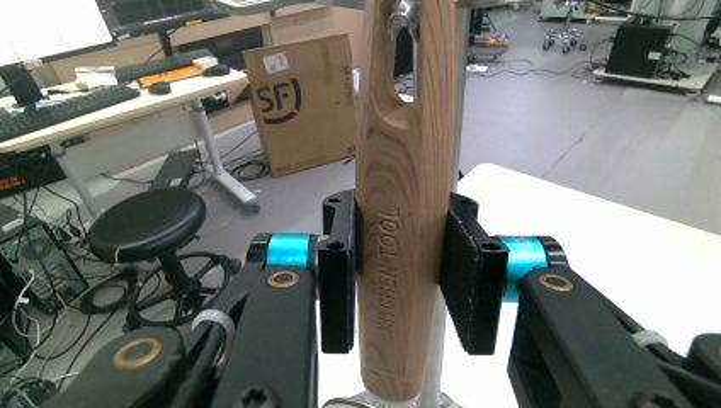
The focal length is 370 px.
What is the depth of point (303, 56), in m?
1.741
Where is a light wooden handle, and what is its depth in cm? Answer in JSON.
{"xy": [403, 148], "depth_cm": 8.5}
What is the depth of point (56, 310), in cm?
132.6
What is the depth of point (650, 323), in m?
0.445
